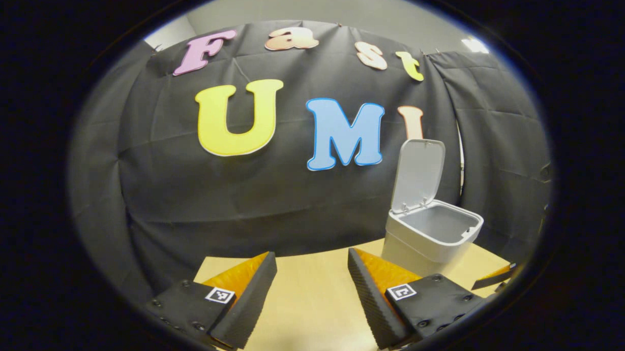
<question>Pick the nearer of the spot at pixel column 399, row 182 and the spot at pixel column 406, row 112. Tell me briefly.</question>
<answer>The spot at pixel column 399, row 182 is the nearer one.</answer>
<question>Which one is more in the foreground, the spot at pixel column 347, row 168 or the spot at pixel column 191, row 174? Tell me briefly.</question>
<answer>Should be the spot at pixel column 191, row 174.</answer>
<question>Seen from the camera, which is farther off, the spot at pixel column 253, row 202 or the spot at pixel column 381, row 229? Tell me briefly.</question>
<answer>The spot at pixel column 381, row 229 is the more distant one.</answer>
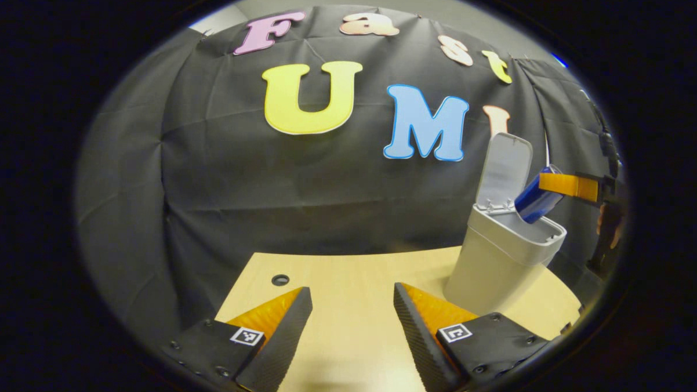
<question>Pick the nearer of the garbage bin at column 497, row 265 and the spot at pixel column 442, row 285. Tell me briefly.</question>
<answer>The garbage bin at column 497, row 265 is the nearer one.</answer>
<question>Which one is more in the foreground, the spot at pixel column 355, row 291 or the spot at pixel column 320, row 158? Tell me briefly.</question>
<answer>Should be the spot at pixel column 355, row 291.</answer>
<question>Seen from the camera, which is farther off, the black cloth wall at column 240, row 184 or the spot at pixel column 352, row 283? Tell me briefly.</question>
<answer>The black cloth wall at column 240, row 184 is the more distant one.</answer>
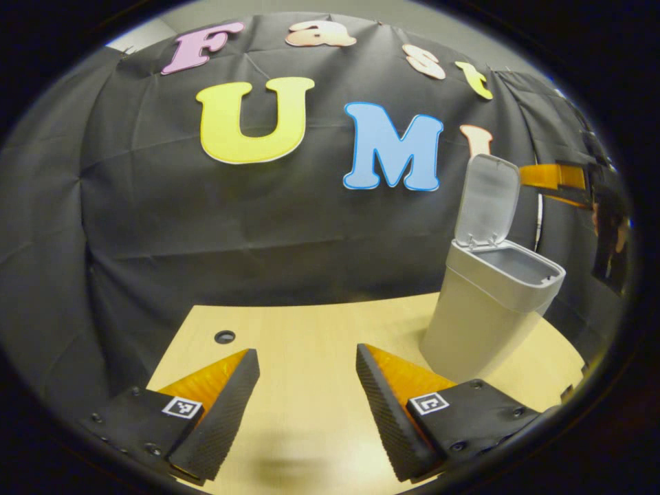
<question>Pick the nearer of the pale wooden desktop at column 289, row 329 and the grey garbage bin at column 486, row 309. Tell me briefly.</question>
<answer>The grey garbage bin is the nearer one.</answer>
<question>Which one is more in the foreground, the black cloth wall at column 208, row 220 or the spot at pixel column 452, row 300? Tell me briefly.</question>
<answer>Should be the spot at pixel column 452, row 300.</answer>
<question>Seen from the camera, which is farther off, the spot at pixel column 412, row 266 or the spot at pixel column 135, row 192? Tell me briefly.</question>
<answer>The spot at pixel column 412, row 266 is the more distant one.</answer>
